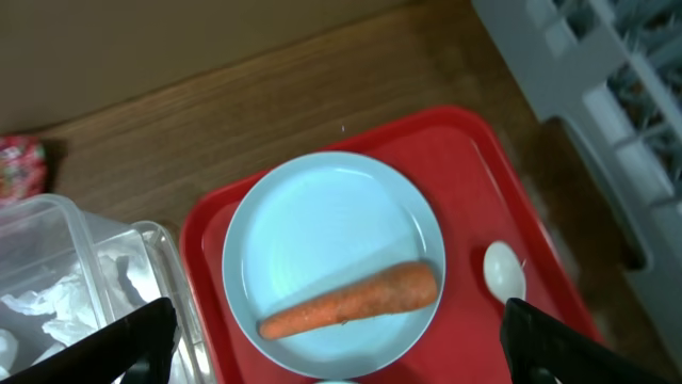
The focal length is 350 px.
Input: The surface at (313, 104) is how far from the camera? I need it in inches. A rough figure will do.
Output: 13 inches.
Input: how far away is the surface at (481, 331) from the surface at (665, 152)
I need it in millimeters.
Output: 190 millimeters.
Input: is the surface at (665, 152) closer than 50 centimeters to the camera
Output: Yes.
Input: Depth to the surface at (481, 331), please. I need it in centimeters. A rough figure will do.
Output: 29 centimeters.
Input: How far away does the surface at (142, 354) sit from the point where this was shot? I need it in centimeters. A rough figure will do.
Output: 8 centimeters.
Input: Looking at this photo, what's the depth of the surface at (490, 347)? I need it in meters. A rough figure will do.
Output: 0.29 meters.
